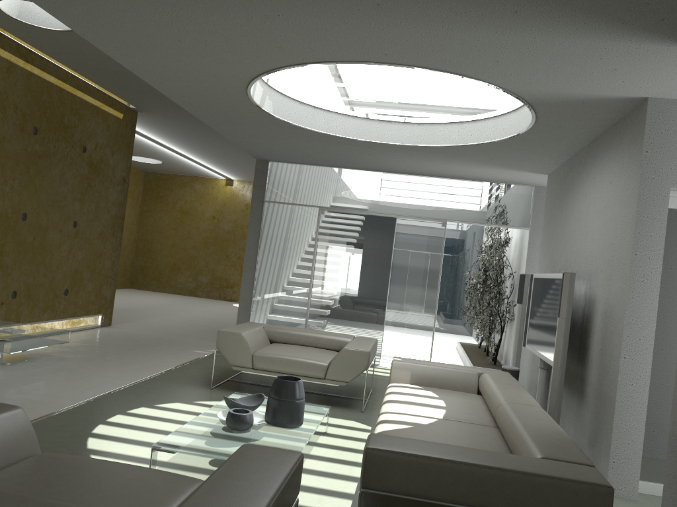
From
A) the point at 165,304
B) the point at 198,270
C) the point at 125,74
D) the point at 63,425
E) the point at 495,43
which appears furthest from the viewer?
the point at 198,270

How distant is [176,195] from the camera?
636 inches

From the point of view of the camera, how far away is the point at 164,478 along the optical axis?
2.27 meters

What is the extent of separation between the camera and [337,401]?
18.8ft

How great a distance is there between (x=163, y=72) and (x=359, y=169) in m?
3.93

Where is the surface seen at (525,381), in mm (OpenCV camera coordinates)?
(2237, 1527, 6998)

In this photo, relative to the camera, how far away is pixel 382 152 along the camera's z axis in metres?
6.92

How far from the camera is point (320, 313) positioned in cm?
821

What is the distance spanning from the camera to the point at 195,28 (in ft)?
12.1

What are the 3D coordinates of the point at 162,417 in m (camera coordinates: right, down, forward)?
(-1.35, 1.26, 4.51)

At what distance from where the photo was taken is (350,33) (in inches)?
138

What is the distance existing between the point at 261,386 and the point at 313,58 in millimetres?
3399

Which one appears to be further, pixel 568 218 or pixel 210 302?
pixel 210 302

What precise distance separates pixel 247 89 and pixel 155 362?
3.36 m

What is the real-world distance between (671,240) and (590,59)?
58.3 inches

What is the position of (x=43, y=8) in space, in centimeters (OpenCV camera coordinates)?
(-184, -153, 365)

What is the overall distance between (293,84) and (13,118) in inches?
127

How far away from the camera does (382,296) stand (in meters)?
8.10

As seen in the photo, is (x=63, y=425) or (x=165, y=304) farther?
(x=165, y=304)

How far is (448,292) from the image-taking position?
14030 millimetres

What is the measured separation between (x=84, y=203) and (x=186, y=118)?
2.12 m

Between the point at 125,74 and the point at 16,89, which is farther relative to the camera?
the point at 125,74

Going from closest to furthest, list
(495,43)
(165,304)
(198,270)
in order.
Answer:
(495,43) < (165,304) < (198,270)
